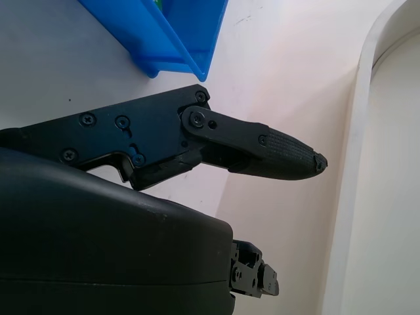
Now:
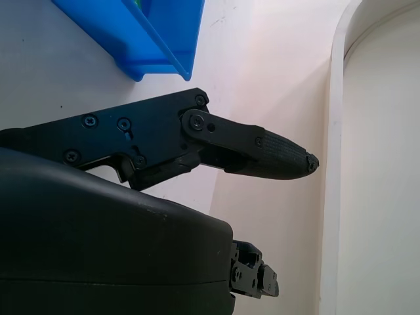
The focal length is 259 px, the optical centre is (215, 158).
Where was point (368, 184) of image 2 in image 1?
[386, 201]
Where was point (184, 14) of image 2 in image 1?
[205, 12]
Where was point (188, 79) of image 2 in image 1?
[203, 80]
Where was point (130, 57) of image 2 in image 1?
[145, 53]
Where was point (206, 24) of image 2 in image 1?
[230, 23]
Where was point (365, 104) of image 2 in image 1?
[391, 117]
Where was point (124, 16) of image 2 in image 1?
[139, 11]
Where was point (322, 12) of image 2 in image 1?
[354, 17]
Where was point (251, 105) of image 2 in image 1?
[270, 108]
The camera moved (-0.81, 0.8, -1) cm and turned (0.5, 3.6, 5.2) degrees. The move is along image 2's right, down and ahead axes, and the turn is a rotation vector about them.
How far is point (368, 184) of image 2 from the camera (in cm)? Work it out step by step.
In image 1: (386, 201)
Lens distortion: small
With the camera's turn undone = (386, 201) rotated by (-0.5, -3.6, -5.2) degrees = (367, 187)
Parallax in y = 187 - 184 = 3 px, too small to triangulate
Depth by eye ≈ 65.0 cm
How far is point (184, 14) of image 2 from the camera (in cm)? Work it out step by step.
In image 1: (205, 12)
Lens distortion: small
With the camera's turn undone = (205, 12) rotated by (-0.5, -3.6, -5.2) degrees = (176, 16)
Parallax in x = 176 - 184 = -8 px, too small to triangulate
Depth by eye ≈ 29.4 cm
